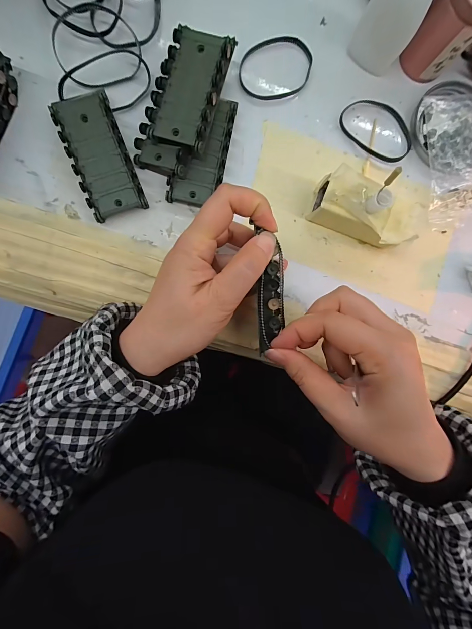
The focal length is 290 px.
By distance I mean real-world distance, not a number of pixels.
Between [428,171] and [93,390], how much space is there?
0.323 meters

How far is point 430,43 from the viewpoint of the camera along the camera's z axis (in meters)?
0.241

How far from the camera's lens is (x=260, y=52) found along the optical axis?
24.9cm

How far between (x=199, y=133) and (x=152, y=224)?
3.09 inches

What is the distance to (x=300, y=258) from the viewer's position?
0.839ft

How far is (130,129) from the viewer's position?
0.233m

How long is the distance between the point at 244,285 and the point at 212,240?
0.116ft

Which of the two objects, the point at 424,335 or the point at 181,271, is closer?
the point at 181,271

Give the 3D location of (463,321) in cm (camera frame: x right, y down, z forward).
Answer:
(21.8, 0.7, 27.6)

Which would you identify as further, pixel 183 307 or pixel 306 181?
pixel 306 181

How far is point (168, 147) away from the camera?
0.741 feet

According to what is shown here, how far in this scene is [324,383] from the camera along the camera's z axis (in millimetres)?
182

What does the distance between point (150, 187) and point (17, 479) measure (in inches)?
9.65

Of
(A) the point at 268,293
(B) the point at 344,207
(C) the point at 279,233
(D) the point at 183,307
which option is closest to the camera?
(D) the point at 183,307

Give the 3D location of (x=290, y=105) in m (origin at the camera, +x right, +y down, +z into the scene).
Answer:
(0.048, -0.186, 0.256)

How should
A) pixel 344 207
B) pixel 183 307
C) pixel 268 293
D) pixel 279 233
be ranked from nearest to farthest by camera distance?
pixel 183 307, pixel 268 293, pixel 344 207, pixel 279 233

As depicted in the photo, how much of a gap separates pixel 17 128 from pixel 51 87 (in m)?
0.043

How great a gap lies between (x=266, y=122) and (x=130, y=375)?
0.239 meters

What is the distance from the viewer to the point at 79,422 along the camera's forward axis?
0.629ft

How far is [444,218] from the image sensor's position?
26.9 centimetres

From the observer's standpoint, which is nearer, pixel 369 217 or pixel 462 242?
pixel 369 217

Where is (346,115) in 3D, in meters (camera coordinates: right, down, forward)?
(0.100, -0.180, 0.261)

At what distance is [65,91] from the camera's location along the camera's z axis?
23.0 centimetres
